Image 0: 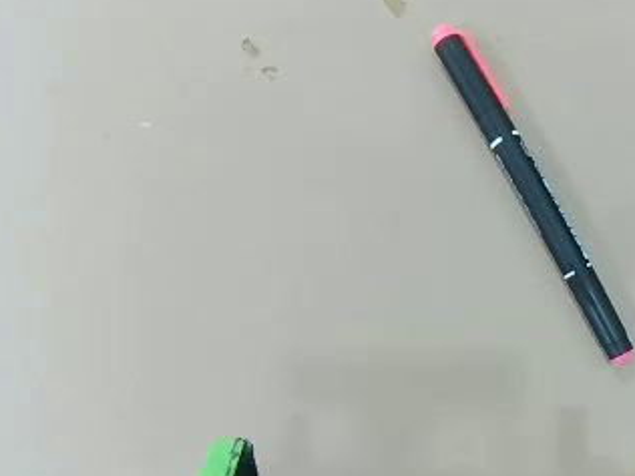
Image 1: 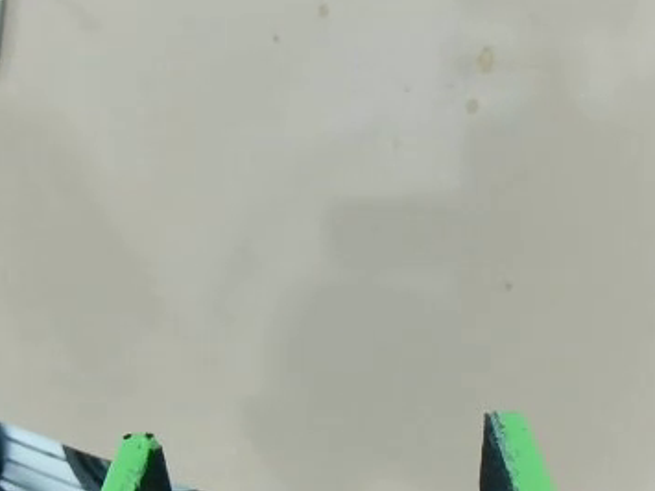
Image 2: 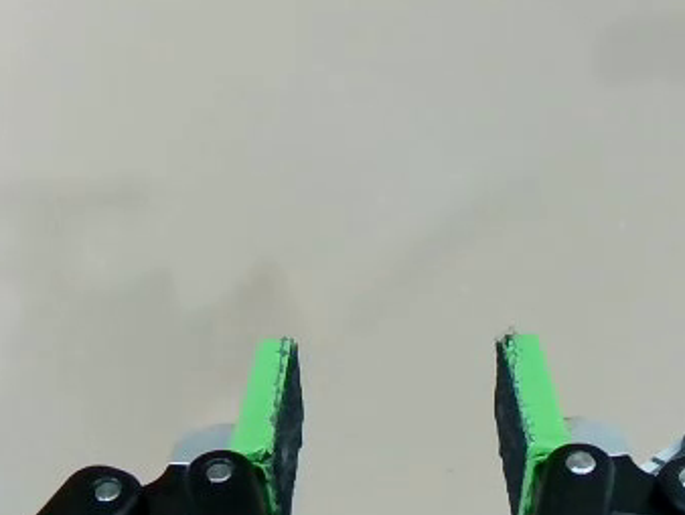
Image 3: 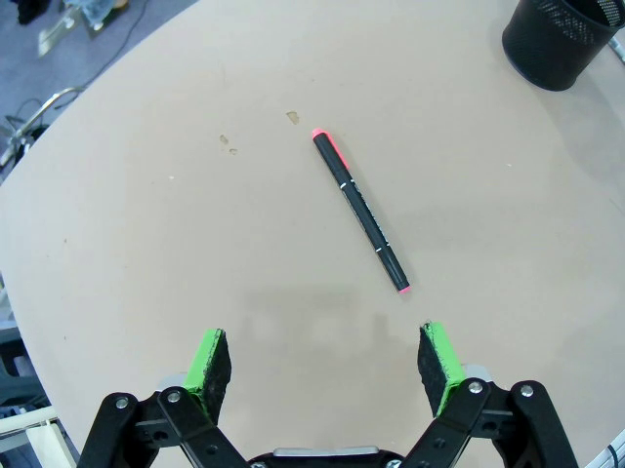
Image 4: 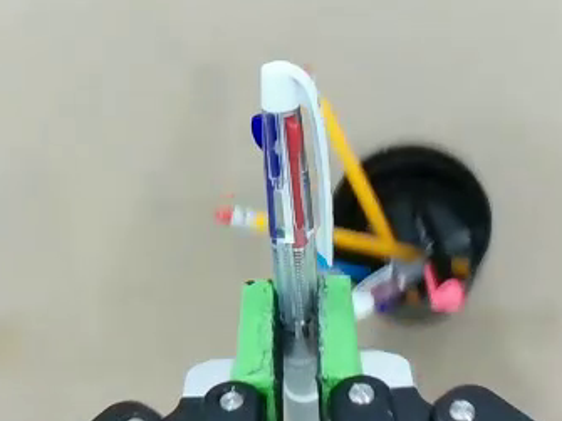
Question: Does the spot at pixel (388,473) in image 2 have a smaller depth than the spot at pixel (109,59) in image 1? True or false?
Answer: false

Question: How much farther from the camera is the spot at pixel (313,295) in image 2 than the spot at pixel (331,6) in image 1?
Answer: 2.5 inches

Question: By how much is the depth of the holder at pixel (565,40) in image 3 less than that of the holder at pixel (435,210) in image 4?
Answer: 5.1 inches

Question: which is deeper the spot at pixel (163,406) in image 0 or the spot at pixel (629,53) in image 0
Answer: the spot at pixel (163,406) in image 0

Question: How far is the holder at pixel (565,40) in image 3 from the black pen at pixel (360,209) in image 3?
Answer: 7.8 inches

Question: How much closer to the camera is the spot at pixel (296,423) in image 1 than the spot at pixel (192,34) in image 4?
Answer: 3.6 inches

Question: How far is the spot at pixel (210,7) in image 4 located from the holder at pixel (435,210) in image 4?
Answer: 10.6 inches

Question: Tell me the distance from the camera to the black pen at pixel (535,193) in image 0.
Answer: 9.3 inches

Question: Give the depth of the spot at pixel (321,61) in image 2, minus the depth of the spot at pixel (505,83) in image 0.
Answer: 3.9 inches

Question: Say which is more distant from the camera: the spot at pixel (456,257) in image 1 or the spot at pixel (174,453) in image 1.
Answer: the spot at pixel (174,453) in image 1

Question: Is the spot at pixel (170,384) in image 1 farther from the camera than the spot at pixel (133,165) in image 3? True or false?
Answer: true

